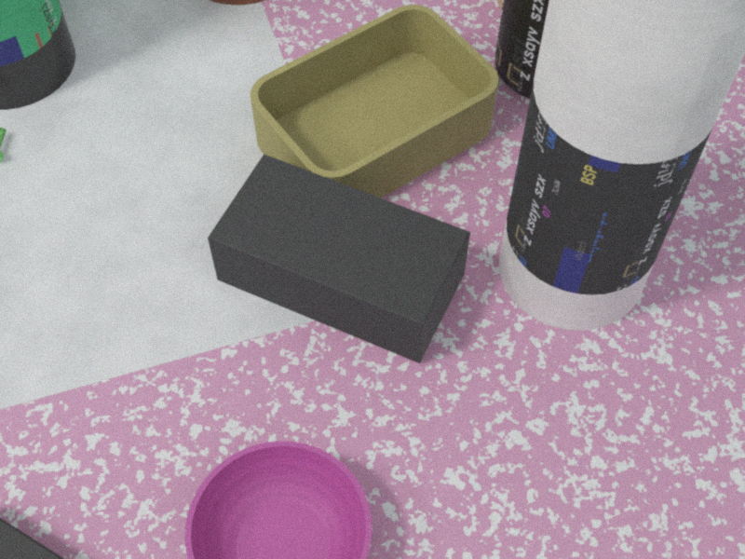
Which is closer to where the photo was taken from, the tray at (378,102) or the box at (340,256)?
the box

Is it the case that the point at (94,293) is closer to the camera than the point at (685,65)? Write 1 for yes and 0 for no.
0

Let me know the depth of the point at (458,515).
53.9 cm

Can you tell if the point at (309,166) is closer to the camera than the point at (70,557)? Write 1 for yes and 0 for no.
0

Give the 3D distance separating the box at (340,256) and the tray at (378,102).
16.0 cm

Distance from the point at (685,65) to the point at (94,293)?
36.5 cm

distance from camera to the point at (287,295)?
59.1 cm

Compute the depth of the point at (237,317) in camera coordinates.
60.2 cm

